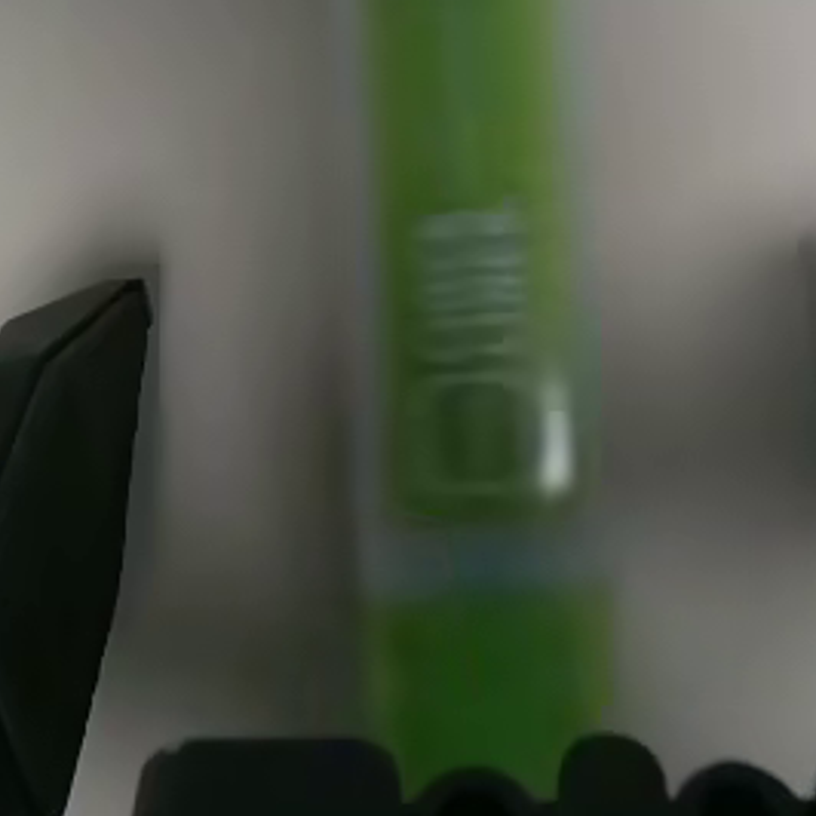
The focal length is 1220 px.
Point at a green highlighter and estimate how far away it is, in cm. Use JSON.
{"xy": [483, 569], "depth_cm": 11.9}
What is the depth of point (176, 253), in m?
0.12
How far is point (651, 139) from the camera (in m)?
0.12
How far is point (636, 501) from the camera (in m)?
0.12
